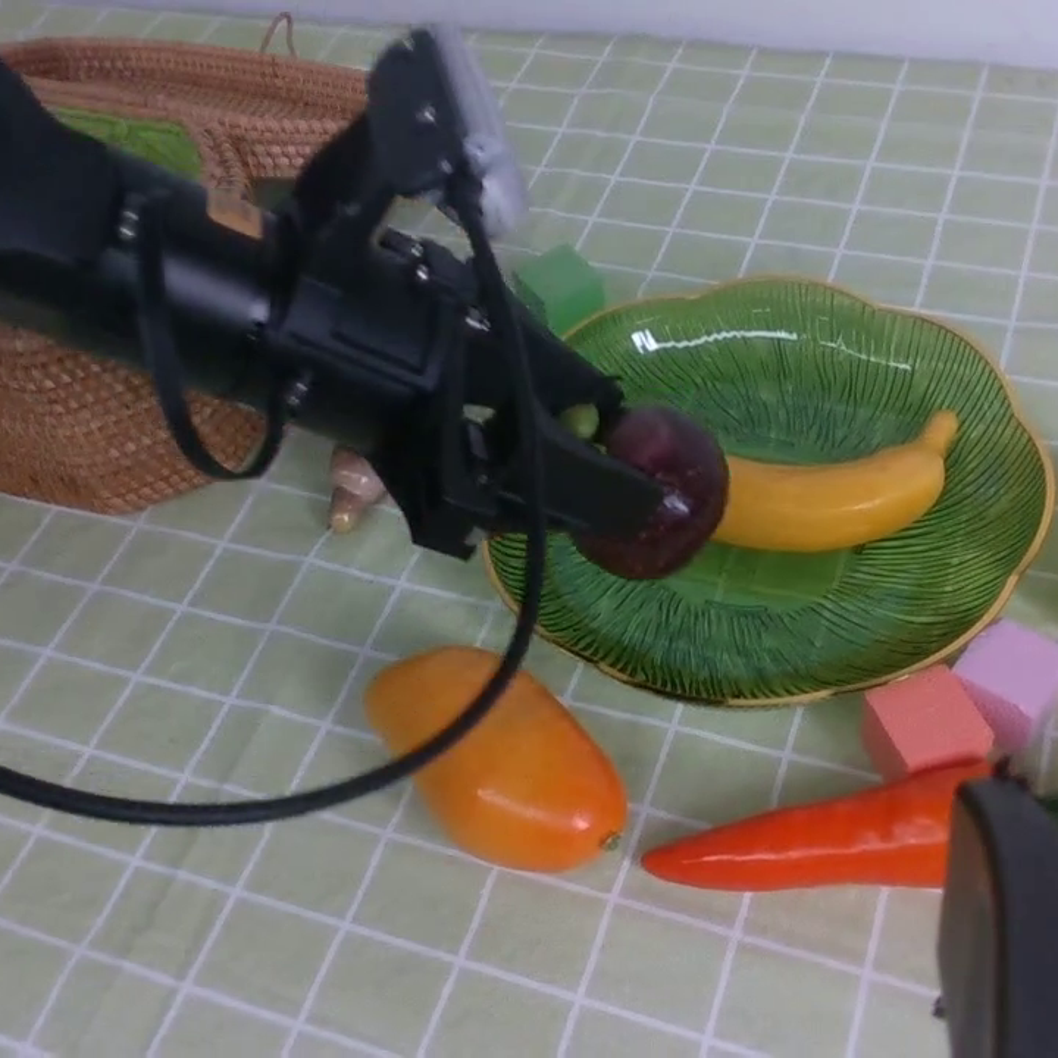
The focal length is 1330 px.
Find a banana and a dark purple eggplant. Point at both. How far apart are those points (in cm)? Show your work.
Banana: at (836, 504), depth ≈ 56.6 cm
Dark purple eggplant: at (660, 443), depth ≈ 47.7 cm
Gap in the image plane ≈ 8.2 cm
Depth gap = 56.6 − 47.7 = 8.9 cm
Total distance = √(gap in the image plane² + depth gap²) = √(8.2² + 8.9²) = 12.1 cm
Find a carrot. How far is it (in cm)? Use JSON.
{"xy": [863, 839], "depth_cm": 47.6}
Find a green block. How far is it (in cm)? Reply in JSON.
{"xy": [562, 284], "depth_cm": 68.8}
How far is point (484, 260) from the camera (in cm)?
40.4
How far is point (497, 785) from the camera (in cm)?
48.5
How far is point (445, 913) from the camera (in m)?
0.511
